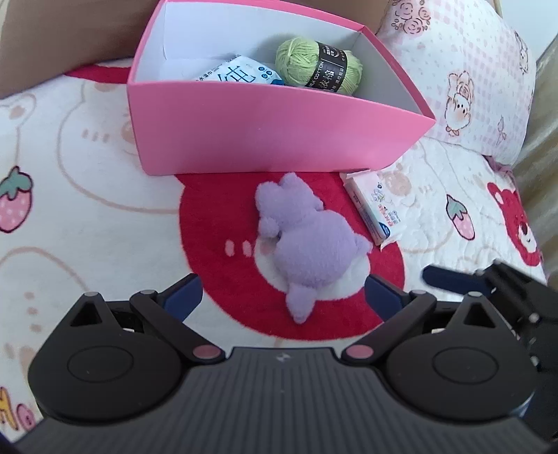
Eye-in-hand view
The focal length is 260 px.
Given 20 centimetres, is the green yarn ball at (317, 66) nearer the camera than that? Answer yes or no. No
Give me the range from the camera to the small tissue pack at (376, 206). ~26.7 centimetres
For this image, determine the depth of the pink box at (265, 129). ~20.0 centimetres
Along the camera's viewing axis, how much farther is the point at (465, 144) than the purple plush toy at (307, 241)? ~23.5 centimetres
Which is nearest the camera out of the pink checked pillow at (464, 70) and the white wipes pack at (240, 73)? The white wipes pack
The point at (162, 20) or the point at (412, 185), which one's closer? The point at (162, 20)
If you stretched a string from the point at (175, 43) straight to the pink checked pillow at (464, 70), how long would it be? ~50.6 centimetres
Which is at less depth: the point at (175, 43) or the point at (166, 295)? The point at (166, 295)
